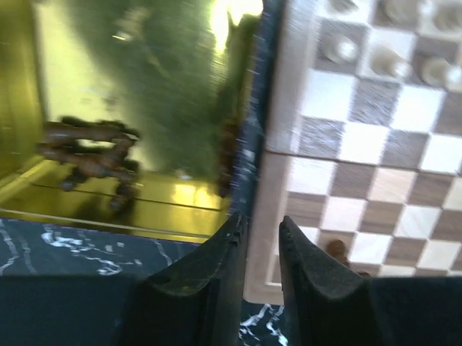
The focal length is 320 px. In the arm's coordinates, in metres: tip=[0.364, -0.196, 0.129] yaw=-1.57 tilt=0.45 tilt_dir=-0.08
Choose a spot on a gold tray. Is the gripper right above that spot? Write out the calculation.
Gold tray: at (140, 63)
Spot straight below the gripper: (258, 156)
Offset right in the image: about -0.078 m
Offset up in the image: about 0.062 m
Image right, in the arm's axes = (cos(yaw), sin(yaw)) = (cos(-1.57), sin(-1.57)) = (0.001, -1.000)
Image up, in the arm's axes = (-sin(yaw), cos(yaw)) = (1.000, 0.001)
Move = offset right * image right + offset up * image up = -0.078 * (0.001, -1.000) + 0.062 * (1.000, 0.001) = (0.062, 0.078) m
Target = tip + move = (0.364, -0.196) + (0.062, 0.078) = (0.426, -0.118) m
Length of the move = sqrt(0.062^2 + 0.078^2) = 0.100 m
Lined up (within 0.02 m)? 0.100 >= 0.02, so no
